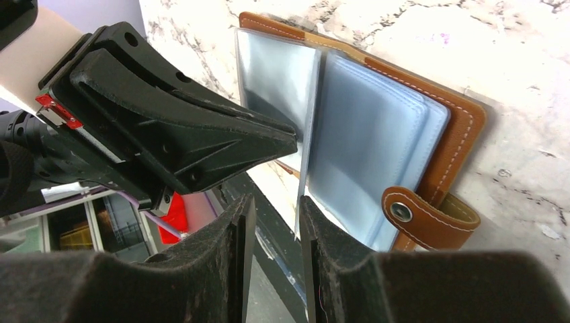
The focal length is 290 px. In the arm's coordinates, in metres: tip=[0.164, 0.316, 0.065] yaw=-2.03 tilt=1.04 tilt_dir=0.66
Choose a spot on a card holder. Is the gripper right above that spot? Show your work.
Card holder: pixel (438, 228)
Spot straight below the gripper: (342, 175)
Offset right in the picture ≈ 0.064 m
Offset up in the picture ≈ 0.009 m (measured in the arm's xy plane; from this camera angle, the point appears below the landing spot)
Picture right, in the arm's axes = (cos(yaw), sin(yaw)) = (cos(-2.03), sin(-2.03)) = (-0.443, -0.896)
Picture up, in the arm's axes = (-sin(yaw), cos(yaw)) = (0.896, -0.443)
Move = offset right * picture right + offset up * picture up = 0.064 * (-0.443, -0.896) + 0.009 * (0.896, -0.443) = (-0.020, -0.061) m
Target = tip + move = (0.164, 0.316) + (-0.020, -0.061) = (0.144, 0.255) m
Length of the move = sqrt((-0.020)^2 + (-0.061)^2) = 0.064 m
Lined up (within 0.02 m)? 0.064 >= 0.02, so no
